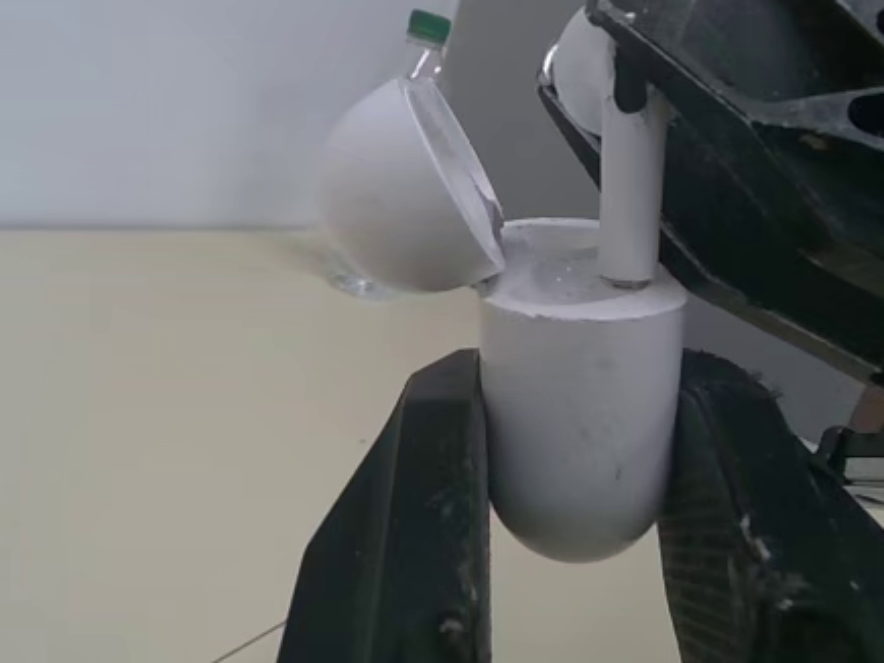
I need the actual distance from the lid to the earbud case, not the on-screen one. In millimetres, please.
They're about 30 mm apart.
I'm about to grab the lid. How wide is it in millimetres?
I'd say 17 mm.
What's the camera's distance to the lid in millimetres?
Roughly 75 mm from the viewpoint.
